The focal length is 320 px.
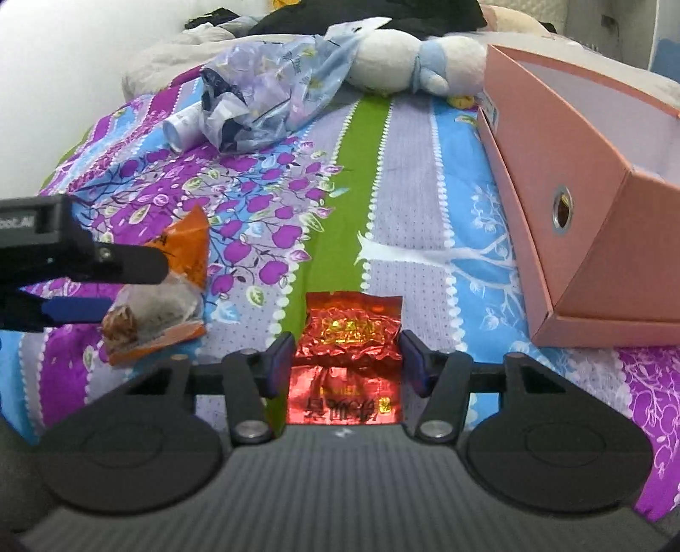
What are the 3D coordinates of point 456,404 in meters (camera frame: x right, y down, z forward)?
(0.026, 0.033, 0.065)

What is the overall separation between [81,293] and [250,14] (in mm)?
2082

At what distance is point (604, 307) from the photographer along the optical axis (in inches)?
4.84

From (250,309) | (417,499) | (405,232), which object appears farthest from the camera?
(405,232)

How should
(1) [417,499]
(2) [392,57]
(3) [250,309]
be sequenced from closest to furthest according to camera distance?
(1) [417,499] < (3) [250,309] < (2) [392,57]

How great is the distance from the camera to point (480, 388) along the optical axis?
85mm

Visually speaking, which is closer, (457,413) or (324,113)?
(457,413)

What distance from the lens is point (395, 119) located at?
1.219 ft

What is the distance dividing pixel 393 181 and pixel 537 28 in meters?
1.12

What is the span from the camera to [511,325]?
17.1cm

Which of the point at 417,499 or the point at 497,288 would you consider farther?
the point at 497,288

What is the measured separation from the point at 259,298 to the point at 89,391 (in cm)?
14.4

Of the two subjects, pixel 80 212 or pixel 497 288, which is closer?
pixel 497 288

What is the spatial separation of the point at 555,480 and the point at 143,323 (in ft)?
0.61

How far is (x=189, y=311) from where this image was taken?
0.521 ft

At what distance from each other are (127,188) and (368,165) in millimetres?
280

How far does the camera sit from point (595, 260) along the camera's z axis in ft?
0.35

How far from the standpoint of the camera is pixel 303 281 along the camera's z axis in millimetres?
199

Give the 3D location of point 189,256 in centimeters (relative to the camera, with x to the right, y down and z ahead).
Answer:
(-9.5, -0.4, 17.7)

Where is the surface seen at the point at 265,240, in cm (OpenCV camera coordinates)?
(-5.7, -1.7, 22.2)

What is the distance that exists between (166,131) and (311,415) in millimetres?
414

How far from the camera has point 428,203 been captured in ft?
0.82

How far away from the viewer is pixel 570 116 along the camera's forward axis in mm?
116
